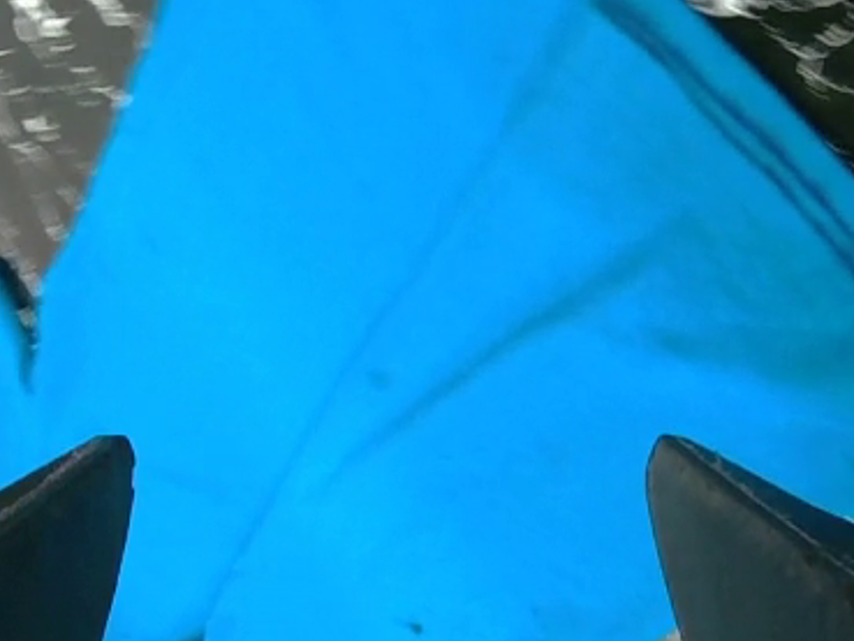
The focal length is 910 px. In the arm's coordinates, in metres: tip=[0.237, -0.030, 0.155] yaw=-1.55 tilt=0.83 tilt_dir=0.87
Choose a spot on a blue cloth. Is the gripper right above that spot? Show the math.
Blue cloth: pixel (452, 220)
Where the gripper would land: (718, 261)
Offset right in the picture ~ -0.091 m
Offset up in the picture ~ -0.002 m
Picture right, in the arm's axes = (cos(yaw), sin(yaw)) = (cos(-1.55), sin(-1.55)) = (0.021, -1.000)
Picture up, in the arm's axes = (-sin(yaw), cos(yaw)) = (1.000, 0.021)
Move = offset right * picture right + offset up * picture up = -0.091 * (0.021, -1.000) + (-0.002) * (1.000, 0.021) = (-0.004, 0.091) m
Target = tip + move = (0.237, -0.030) + (-0.004, 0.091) = (0.233, 0.061) m
Length of the move = sqrt((-0.004)**2 + 0.091**2) = 0.091 m
Lined up (within 0.02 m)? 0.091 >= 0.02, so no
